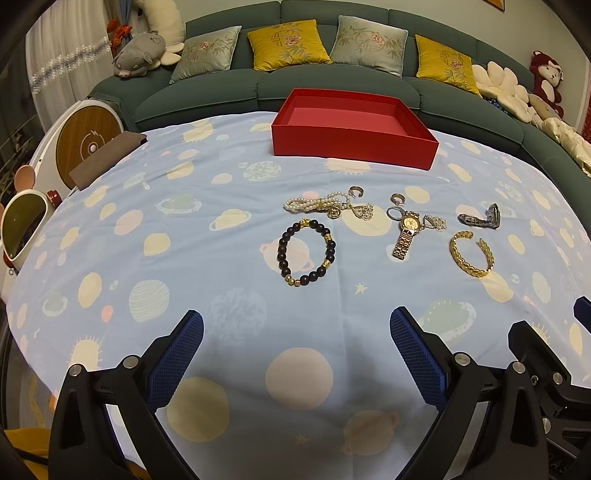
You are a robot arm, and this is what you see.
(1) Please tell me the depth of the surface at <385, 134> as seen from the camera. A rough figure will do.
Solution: around 274 millimeters
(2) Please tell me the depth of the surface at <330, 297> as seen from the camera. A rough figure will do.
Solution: around 183 millimeters
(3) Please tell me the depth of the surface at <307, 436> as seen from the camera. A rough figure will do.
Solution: around 113 millimeters
